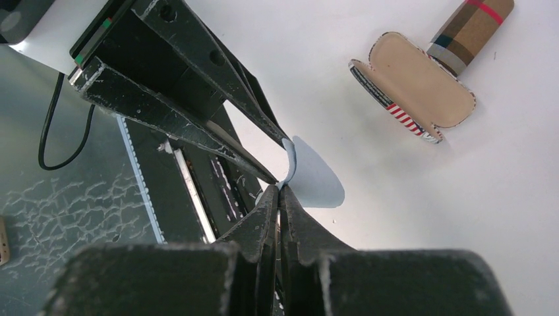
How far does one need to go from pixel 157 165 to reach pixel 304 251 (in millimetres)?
410

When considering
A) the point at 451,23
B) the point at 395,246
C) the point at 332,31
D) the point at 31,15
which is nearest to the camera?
the point at 31,15

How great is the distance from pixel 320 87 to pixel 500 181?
0.891 feet

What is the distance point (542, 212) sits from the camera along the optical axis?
0.349 metres

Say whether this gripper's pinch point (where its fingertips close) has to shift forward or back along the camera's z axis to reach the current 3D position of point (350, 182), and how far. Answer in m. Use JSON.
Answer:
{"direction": "forward", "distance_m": 0.240}

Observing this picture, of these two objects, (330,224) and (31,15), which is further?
(330,224)

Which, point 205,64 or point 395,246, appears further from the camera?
point 395,246

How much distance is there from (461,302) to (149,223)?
1.451ft

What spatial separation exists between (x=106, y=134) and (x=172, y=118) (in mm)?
367

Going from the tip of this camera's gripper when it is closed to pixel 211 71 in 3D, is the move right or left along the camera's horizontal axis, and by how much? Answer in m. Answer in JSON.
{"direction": "left", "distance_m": 0.038}

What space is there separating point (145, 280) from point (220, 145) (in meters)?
0.147

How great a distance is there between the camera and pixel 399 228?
0.366 meters

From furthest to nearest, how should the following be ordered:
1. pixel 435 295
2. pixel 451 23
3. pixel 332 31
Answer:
pixel 332 31
pixel 451 23
pixel 435 295

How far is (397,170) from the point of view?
0.384m

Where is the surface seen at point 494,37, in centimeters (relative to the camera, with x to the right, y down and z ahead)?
(31.0, -17.6, 41.0)

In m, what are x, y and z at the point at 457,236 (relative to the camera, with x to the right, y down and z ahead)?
(0.221, 0.099, 0.355)

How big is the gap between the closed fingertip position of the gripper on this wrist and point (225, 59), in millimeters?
79

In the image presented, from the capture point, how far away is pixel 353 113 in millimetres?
411

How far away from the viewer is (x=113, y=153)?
446mm

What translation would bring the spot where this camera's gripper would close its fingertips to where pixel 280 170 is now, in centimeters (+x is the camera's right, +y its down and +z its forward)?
(0.0, 0.0, 25.7)

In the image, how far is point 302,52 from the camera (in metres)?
0.446

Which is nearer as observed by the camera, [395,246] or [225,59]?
[225,59]

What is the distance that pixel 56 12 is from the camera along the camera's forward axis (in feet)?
0.427

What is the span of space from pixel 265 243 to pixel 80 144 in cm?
49.9

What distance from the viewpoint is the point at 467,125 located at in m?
0.385

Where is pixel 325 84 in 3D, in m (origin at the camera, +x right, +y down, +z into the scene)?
(0.065, -0.111, 0.428)

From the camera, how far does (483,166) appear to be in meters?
0.370
